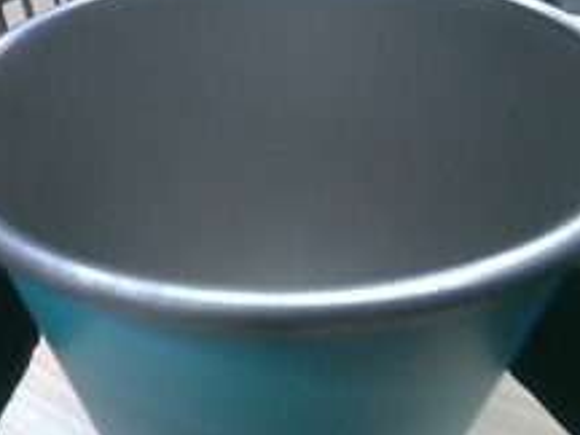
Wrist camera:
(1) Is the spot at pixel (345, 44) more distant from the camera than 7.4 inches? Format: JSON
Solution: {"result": false}
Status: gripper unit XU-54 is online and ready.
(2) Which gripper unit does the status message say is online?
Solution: XU-54
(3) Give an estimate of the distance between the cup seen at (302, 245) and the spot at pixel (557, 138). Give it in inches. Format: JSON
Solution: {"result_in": 2.1}
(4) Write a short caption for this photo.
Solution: Close-up of a metal-rimmed container
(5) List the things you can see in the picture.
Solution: A teal cup-like container with a shiny silver rim and grey inside, dark shapes on either side, and part of a light surface.
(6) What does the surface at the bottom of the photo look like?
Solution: It looks like a light, pale wood-like surface.
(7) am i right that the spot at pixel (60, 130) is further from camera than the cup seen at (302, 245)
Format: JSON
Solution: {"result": false}
